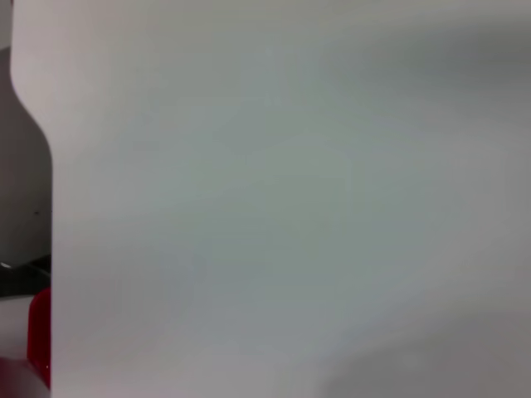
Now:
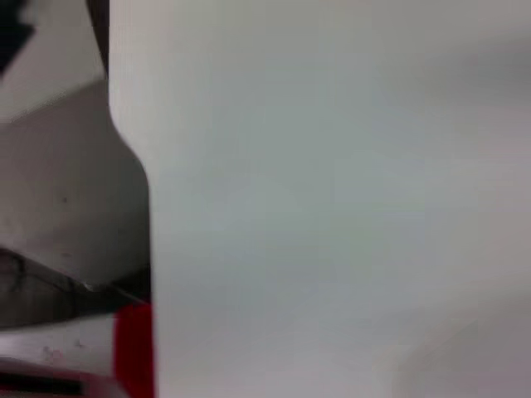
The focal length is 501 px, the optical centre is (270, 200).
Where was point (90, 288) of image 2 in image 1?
[8, 267]
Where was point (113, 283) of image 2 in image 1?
[33, 262]
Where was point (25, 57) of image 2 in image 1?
out of view
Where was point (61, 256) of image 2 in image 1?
out of view
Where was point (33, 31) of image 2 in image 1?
out of view
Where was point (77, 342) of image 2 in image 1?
out of view
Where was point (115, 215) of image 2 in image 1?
[35, 191]
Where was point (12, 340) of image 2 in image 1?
out of view
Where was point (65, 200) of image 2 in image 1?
out of view
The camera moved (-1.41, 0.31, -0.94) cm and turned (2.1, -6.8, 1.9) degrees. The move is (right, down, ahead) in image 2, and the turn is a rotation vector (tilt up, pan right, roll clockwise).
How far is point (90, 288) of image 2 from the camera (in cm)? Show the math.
Same point in image 1: (8, 267)
Lens distortion: small
With the camera's turn undone = (8, 267) rotated by (-2.1, 6.8, -1.9) degrees = (81, 289)
Shift in x = 81 − 90 = -9 px, too small to triangulate
Estimated depth ≈ 115.1 cm
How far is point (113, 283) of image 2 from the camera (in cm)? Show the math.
Same point in image 1: (33, 262)
Lens distortion: small
With the camera's turn undone = (33, 262) rotated by (-2.1, 6.8, -1.9) degrees = (104, 284)
Shift in x = 104 − 113 = -9 px, too small to triangulate
Estimated depth ≈ 112.3 cm
